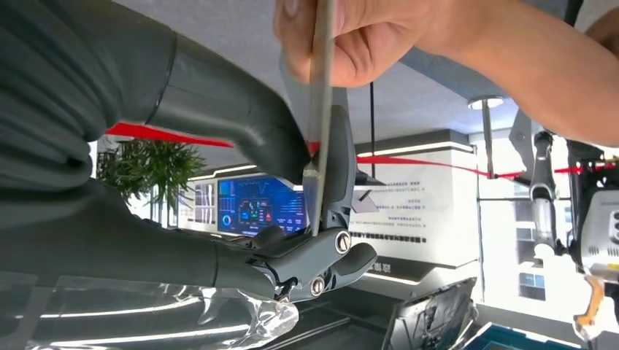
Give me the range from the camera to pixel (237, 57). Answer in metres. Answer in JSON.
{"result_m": 2.618}
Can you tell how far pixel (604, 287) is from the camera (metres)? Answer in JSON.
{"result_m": 1.346}
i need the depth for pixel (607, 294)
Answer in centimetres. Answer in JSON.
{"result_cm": 135.3}
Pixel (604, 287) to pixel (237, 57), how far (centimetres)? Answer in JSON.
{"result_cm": 263.2}
